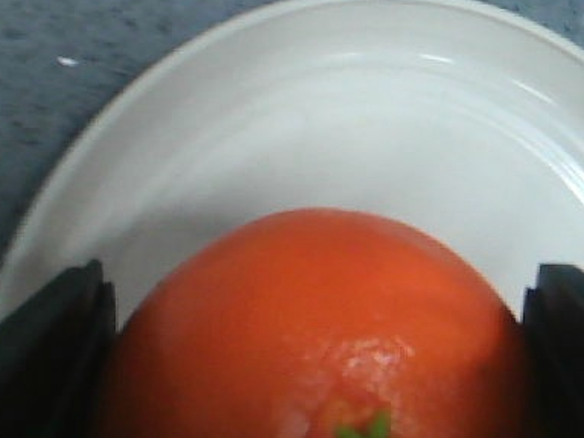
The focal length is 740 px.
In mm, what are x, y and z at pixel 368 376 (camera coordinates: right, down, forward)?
(9, 19, 92)

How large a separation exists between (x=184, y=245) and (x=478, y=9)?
101 mm

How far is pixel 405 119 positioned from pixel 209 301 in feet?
0.41

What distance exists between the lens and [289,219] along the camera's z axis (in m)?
0.11

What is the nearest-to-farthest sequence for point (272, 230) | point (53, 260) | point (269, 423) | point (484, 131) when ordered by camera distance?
point (269, 423) < point (272, 230) < point (53, 260) < point (484, 131)

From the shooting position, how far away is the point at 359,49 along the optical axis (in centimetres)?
20.1

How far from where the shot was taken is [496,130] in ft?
0.72

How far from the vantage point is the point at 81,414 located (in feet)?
0.35

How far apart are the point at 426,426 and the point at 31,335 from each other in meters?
0.05

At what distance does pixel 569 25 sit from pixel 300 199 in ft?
0.38

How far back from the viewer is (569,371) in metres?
0.10

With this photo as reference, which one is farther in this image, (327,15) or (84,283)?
(327,15)

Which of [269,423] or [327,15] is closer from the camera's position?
[269,423]

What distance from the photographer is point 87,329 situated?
0.11 meters

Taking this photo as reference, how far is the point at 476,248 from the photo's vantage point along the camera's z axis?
0.21 meters

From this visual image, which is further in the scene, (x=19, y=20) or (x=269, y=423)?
(x=19, y=20)

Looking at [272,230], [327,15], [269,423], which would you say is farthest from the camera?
[327,15]

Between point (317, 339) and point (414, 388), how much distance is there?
0.01 metres

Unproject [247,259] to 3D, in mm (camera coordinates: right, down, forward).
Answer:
(-6, 6, 105)

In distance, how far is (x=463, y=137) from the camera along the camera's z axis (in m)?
0.22

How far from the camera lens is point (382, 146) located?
0.21 metres

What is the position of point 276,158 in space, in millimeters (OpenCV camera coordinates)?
(-4, -16, 200)

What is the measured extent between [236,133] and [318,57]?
0.03m
